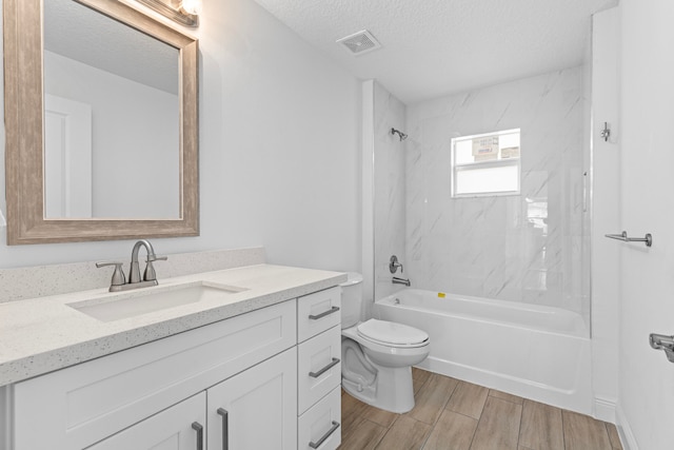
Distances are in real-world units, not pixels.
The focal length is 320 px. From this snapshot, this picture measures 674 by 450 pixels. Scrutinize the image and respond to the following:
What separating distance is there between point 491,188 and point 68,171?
304 centimetres

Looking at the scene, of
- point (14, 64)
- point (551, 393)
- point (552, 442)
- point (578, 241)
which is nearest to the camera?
point (14, 64)

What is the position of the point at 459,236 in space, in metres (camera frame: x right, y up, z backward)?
(1.19, -0.11, -3.15)

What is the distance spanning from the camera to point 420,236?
11.1 feet

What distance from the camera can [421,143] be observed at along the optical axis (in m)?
3.37

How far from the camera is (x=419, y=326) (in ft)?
8.45

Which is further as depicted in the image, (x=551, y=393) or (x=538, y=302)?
(x=538, y=302)

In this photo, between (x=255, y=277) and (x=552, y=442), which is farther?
(x=552, y=442)

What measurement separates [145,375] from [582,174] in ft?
9.96

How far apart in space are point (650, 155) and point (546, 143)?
1628 mm

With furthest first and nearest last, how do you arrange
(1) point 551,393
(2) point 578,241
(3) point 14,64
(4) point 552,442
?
1. (2) point 578,241
2. (1) point 551,393
3. (4) point 552,442
4. (3) point 14,64

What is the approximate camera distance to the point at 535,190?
9.18ft

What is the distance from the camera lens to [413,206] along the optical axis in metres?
3.44

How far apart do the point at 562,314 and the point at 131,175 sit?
9.91 ft

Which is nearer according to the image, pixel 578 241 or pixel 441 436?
pixel 441 436

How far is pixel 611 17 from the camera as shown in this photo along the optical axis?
1.87 m

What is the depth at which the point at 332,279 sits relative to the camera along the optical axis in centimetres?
140

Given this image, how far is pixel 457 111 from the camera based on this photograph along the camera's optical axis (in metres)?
3.16

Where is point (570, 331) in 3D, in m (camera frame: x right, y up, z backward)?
(1.74, -0.79, -2.41)

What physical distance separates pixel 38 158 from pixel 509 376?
2743 mm

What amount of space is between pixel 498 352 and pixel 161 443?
2166mm

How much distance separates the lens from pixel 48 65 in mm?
1108

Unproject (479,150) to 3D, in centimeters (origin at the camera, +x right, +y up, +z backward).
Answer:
(135, 71, -307)
